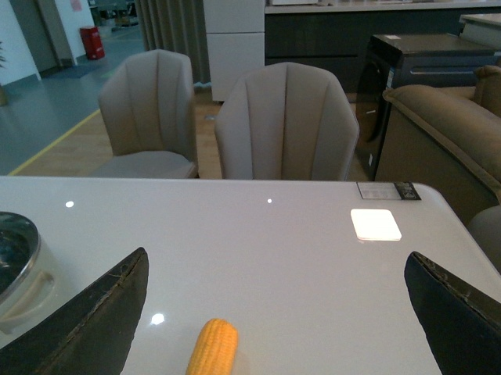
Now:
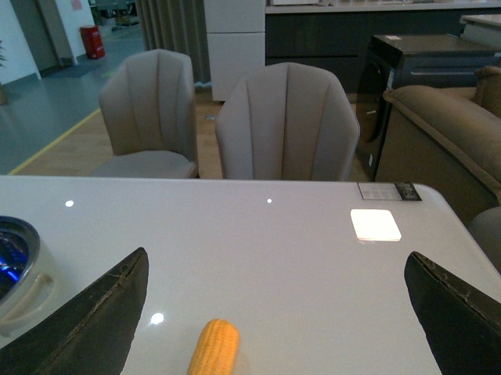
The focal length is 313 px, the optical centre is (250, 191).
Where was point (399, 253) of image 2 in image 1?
[399, 253]
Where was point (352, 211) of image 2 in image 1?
[352, 211]
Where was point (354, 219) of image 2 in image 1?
[354, 218]
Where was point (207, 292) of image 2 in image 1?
[207, 292]
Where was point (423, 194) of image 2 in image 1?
[422, 194]
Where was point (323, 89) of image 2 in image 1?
[323, 89]
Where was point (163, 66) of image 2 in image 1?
[162, 67]
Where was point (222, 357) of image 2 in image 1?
[221, 356]
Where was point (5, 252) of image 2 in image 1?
[6, 251]
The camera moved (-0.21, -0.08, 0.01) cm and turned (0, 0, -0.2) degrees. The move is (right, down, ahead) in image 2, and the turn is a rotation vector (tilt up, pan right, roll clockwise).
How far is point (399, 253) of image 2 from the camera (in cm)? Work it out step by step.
Match in image 1: (399, 253)
Lens distortion: small
With the camera's turn undone = (399, 253) rotated by (0, 0, 0.2) degrees = (399, 254)
Disparity in y = 254 - 253 = 1 px, too small to triangulate
Depth by eye ≈ 59.1 cm
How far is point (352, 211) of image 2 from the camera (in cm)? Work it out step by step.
Match in image 1: (352, 211)
Lens distortion: small
With the camera's turn undone = (352, 211) rotated by (0, 0, 0.2) degrees = (352, 211)
Disparity in x = 352 - 352 = 0 px, too small to triangulate
Depth by eye ≈ 70.2 cm
